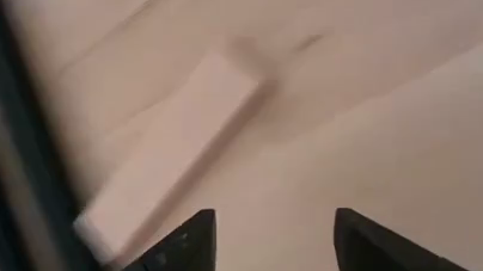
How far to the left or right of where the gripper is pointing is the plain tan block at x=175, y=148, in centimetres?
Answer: Left by 4.1 cm
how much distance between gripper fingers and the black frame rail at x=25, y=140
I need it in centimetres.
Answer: About 15.9 cm
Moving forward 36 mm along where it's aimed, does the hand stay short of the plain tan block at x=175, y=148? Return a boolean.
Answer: True
